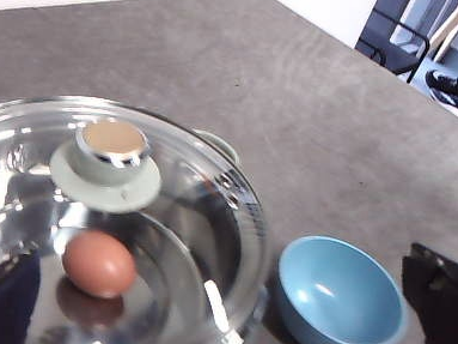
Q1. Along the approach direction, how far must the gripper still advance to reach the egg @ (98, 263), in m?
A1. 0.234 m

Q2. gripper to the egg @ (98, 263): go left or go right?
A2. left

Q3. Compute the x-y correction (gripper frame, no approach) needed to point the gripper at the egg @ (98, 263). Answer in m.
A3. 0.093 m left and 0.145 m down

